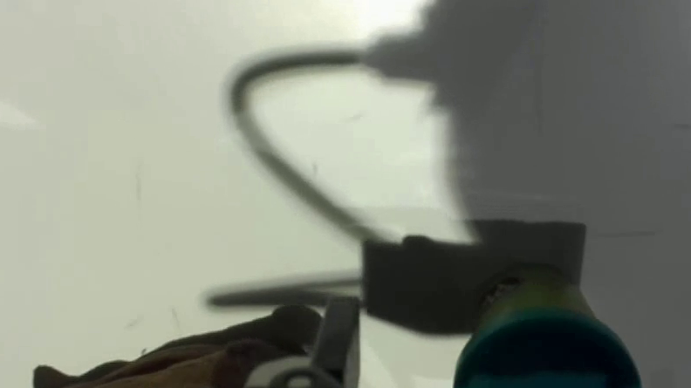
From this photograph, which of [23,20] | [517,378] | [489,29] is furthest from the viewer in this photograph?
[23,20]

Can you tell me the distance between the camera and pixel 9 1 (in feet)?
0.736

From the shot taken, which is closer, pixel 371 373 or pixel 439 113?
pixel 439 113

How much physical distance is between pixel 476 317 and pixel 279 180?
0.277 feet

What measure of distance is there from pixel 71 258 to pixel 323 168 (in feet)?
0.341

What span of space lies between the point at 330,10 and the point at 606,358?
0.431 feet

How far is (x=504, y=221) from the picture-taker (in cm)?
21.1

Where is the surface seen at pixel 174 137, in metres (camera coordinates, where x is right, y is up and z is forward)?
(-0.057, 0.019, 0.226)

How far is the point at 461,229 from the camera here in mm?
215

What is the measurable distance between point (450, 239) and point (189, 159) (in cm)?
9.4

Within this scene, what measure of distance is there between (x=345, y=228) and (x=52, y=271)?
11.4 cm

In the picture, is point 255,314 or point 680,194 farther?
point 255,314

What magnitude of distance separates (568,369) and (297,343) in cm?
10.4

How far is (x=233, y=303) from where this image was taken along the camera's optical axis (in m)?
0.241

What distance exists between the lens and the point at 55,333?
260 millimetres

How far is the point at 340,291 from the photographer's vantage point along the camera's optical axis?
0.231 meters

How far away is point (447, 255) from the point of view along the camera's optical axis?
0.219 m

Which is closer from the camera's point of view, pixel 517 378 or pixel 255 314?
pixel 517 378

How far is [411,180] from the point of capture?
0.214m

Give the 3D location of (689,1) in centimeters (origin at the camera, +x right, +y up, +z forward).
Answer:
(10.1, 5.7, 18.1)

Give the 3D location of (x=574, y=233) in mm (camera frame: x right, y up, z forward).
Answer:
(77, -13, 207)

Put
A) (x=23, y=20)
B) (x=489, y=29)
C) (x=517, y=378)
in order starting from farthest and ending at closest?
1. (x=23, y=20)
2. (x=489, y=29)
3. (x=517, y=378)

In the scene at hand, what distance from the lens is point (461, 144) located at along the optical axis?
207 mm
